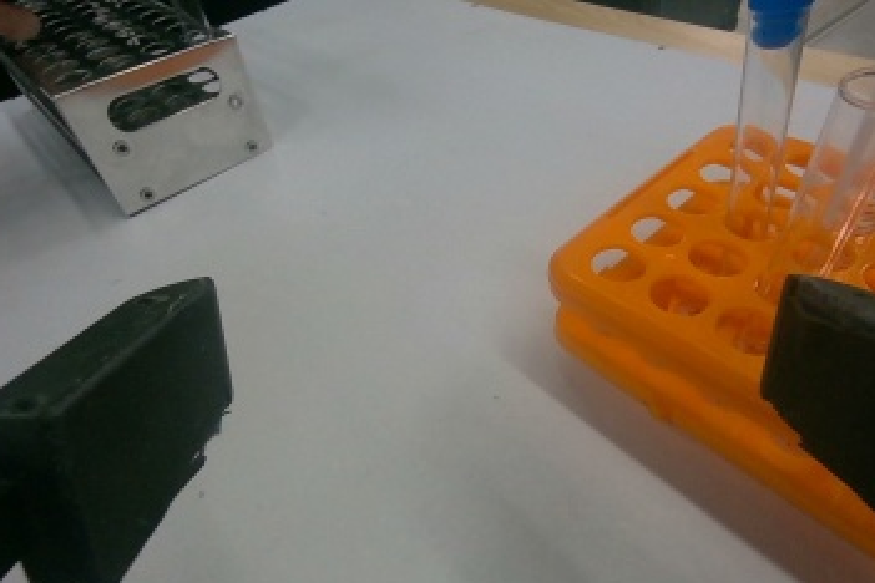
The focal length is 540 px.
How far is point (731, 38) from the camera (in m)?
0.442
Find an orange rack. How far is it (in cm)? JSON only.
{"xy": [664, 320], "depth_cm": 16.0}
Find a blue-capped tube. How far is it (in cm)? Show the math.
Pixel: (769, 58)
Endpoints: (739, 115), (786, 120)
Apparent size = √((786 - 739)² + (120 - 115)²) = 47 px
Physical size ≈ 1.3 cm
Distance from the camera = focal length · physical size / apparent size = 540 · 1.3 / 47 = 14.9 cm
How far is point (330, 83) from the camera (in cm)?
42.2
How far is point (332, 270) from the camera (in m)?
0.266
